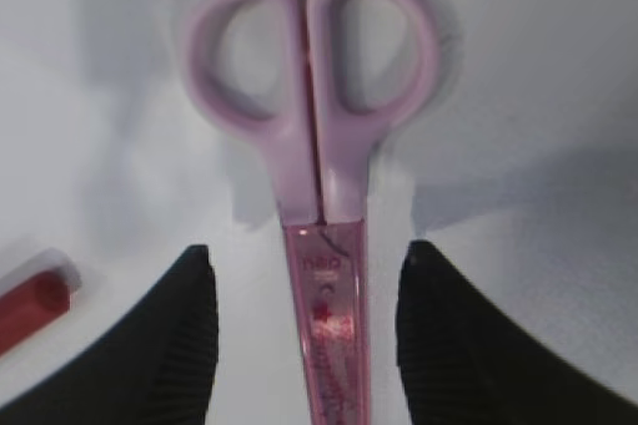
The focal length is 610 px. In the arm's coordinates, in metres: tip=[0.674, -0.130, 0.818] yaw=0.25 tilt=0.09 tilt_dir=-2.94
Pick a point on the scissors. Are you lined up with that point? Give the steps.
Scissors: pixel (316, 143)
Going straight down, the gripper lands at: (307, 221)
Gap right in the picture ≈ 0.001 m
Gap up in the picture ≈ 0.016 m
Picture right, in the arm's axes = (cos(yaw), sin(yaw)) = (cos(0.25), sin(0.25)) = (0.969, 0.247)
Picture up, in the arm's axes = (-sin(yaw), cos(yaw)) = (-0.247, 0.969)
Move = gap right × picture right + gap up × picture up = 0.001 × (0.969, 0.247) + 0.016 × (-0.247, 0.969) = (-0.003, 0.016) m
Goal = tip + move = (0.674, -0.130) + (-0.003, 0.016) = (0.671, -0.114) m
Distance to move = √((-0.003)² + 0.016²) = 0.016 m
Lined up (within 0.02 m)? 0.016 < 0.02, so yes
